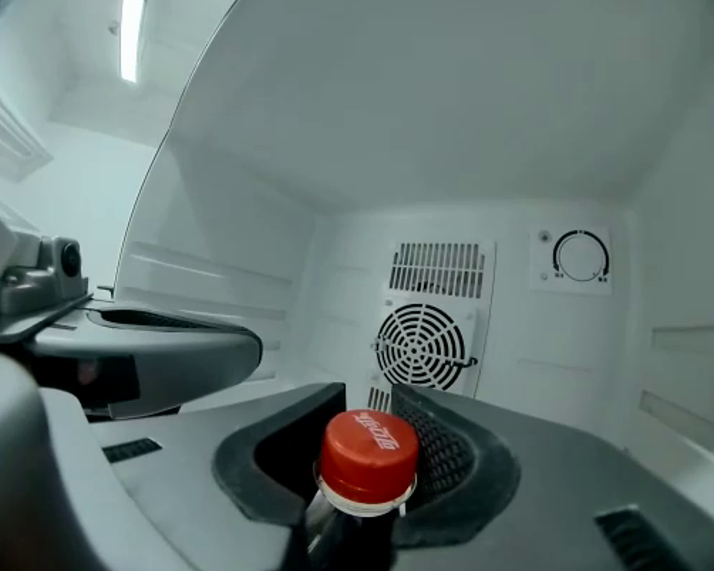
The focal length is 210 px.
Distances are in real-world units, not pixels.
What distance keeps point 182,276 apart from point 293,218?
142 millimetres

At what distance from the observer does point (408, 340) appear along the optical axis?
7.32 inches

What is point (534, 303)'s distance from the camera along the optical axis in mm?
138

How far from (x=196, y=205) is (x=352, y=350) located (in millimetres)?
216

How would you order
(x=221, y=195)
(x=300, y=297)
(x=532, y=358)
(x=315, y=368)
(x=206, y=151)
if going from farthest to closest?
(x=300, y=297)
(x=315, y=368)
(x=221, y=195)
(x=206, y=151)
(x=532, y=358)

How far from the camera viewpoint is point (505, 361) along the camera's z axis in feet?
0.476

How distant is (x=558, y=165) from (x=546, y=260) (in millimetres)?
74

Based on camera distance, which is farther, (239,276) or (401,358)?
(239,276)

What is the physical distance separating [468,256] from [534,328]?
0.269ft

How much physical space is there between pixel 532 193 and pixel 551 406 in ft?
0.567

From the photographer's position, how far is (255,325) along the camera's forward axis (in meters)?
0.247

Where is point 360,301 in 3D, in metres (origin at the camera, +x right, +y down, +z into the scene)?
(0.004, 0.018, 0.231)

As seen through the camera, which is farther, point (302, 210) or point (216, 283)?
point (302, 210)

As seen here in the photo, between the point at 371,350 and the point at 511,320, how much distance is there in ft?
0.433

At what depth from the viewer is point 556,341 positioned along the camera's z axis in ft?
0.406

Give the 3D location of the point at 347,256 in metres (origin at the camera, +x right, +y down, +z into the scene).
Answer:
(-0.011, -0.034, 0.251)

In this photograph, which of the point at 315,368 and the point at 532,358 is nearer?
the point at 532,358

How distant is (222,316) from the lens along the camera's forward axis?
0.216 meters

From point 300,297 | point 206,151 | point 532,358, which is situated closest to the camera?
point 532,358

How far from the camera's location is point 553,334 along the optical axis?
12.6 cm

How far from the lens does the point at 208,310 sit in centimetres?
20.3

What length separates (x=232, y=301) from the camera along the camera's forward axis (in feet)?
0.729

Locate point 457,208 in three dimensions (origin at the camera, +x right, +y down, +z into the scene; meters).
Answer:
(0.094, -0.073, 0.182)
